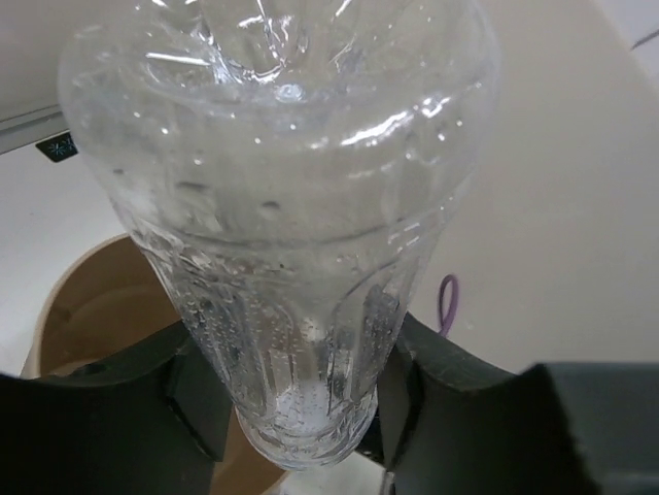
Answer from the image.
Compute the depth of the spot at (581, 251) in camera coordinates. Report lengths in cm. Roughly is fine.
51
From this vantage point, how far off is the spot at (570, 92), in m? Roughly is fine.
0.42
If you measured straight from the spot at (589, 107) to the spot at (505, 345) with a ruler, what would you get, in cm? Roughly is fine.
39
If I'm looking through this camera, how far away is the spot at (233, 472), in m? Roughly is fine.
0.28
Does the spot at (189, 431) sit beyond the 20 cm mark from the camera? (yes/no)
no
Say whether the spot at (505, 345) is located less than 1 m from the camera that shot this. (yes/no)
yes
